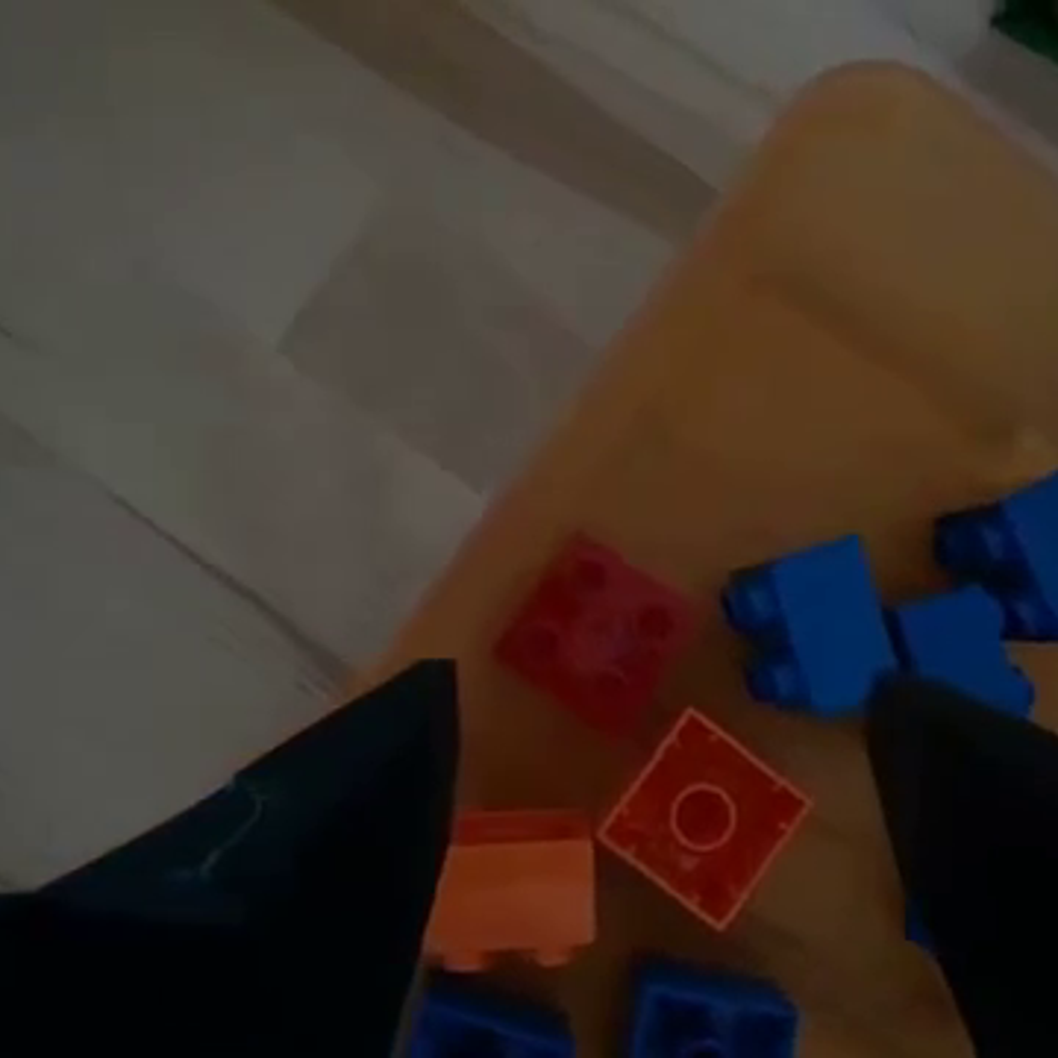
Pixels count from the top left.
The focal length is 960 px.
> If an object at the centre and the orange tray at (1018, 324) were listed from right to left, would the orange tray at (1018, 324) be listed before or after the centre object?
before
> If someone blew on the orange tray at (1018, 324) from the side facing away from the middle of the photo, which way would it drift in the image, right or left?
left
